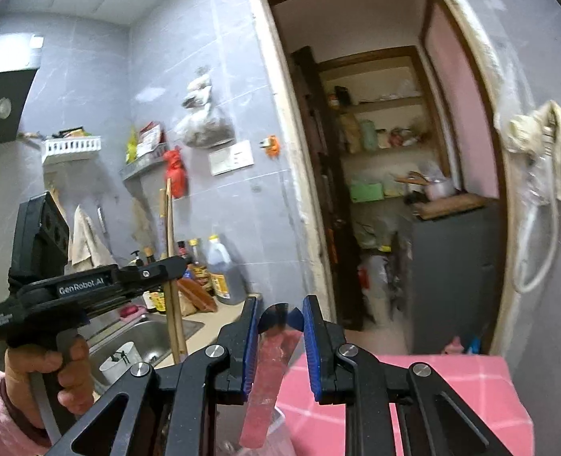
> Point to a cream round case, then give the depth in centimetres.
This photo doesn't show any cream round case.
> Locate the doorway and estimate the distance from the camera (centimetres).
(388, 170), 182 cm
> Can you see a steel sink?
yep
